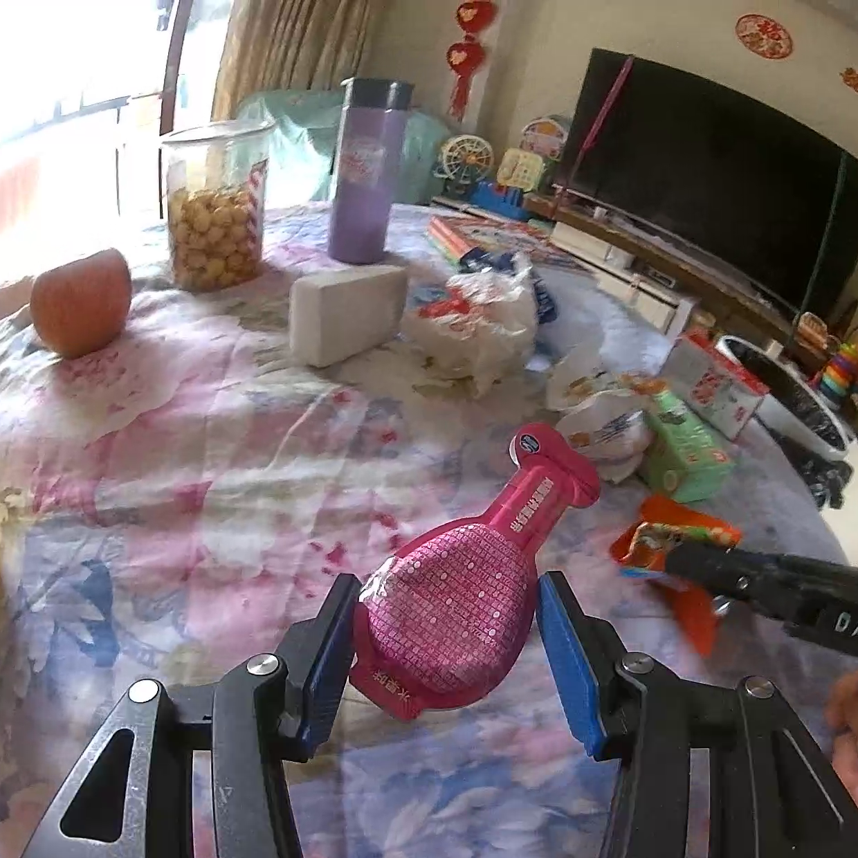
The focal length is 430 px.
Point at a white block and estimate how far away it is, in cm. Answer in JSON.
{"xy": [345, 312], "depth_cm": 24.7}
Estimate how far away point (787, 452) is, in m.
0.34
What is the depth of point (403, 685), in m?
0.10
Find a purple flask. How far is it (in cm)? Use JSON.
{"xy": [366, 174], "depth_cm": 32.4}
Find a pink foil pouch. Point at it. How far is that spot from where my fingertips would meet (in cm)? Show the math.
Where the fingertips would meet: at (450, 587), depth ≈ 13.1 cm
Pink foil pouch: at (466, 589), depth ≈ 10.9 cm
Forward = object depth - fingertip depth = 10.9 - 13.1 = -2.2 cm
Right of the fingertips ≈ 0.4 cm
Down from the fingertips ≈ -0.5 cm
Total distance = √(forward² + right² + down²) = √((-2.2)² + 0.4² + (-0.5)²) = 2.3 cm
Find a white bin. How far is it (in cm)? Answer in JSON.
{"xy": [785, 395], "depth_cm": 43.5}
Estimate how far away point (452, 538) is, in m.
0.12
